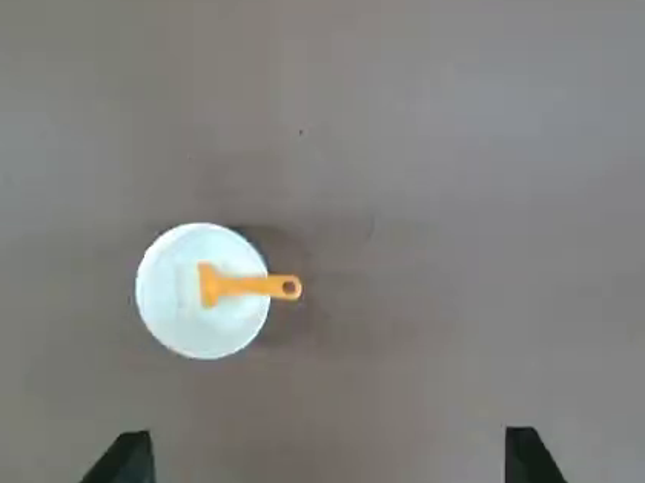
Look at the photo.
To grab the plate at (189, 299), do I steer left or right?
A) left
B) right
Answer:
A
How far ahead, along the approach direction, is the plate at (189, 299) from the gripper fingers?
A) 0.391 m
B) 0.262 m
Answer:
A
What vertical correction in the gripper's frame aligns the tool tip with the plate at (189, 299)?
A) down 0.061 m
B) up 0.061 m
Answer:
A
